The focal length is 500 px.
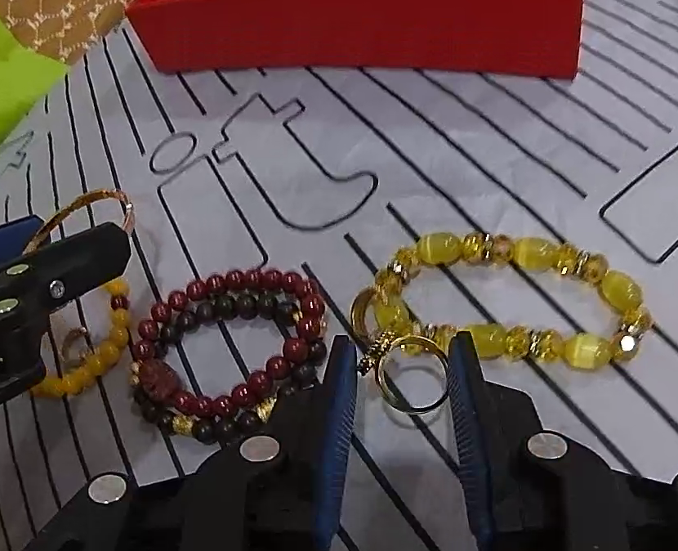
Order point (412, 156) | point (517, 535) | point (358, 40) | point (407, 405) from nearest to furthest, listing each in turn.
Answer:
point (517, 535) → point (407, 405) → point (412, 156) → point (358, 40)

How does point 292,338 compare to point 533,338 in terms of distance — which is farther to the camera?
point 292,338

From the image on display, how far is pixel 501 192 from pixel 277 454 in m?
0.13

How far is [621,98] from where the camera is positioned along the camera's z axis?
0.594 feet

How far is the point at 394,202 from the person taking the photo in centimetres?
18.3

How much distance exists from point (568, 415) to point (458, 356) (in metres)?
0.05

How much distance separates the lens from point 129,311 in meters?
0.19

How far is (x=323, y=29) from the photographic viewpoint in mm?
215

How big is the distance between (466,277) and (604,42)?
0.485 feet

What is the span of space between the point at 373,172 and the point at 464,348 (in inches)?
3.88

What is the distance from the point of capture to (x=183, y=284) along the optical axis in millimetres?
191

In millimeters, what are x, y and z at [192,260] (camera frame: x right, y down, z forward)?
(-58, -5, 195)

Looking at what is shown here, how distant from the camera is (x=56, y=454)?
16.6 cm

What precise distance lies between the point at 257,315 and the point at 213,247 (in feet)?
0.13

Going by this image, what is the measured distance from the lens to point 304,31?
0.719 ft

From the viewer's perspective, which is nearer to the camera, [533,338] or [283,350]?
[533,338]

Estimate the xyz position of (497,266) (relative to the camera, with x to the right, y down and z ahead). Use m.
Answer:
(0.052, -0.002, 0.160)

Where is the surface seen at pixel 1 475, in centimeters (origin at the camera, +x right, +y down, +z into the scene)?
(-14.5, 8.7, 16.7)

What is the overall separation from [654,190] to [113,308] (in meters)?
0.21

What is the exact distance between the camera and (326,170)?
201mm

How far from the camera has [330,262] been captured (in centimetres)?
17.8

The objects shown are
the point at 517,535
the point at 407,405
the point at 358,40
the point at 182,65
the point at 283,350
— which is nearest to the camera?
the point at 517,535
